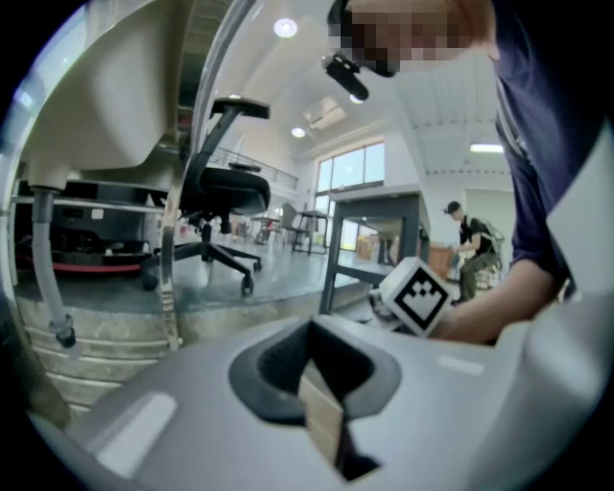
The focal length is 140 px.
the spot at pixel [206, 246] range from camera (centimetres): 59.7
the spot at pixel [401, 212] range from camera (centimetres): 45.2
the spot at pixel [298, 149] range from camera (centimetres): 641.4
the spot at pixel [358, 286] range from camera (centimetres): 97.5
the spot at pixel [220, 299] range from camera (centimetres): 42.5
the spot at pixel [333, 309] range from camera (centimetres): 75.1
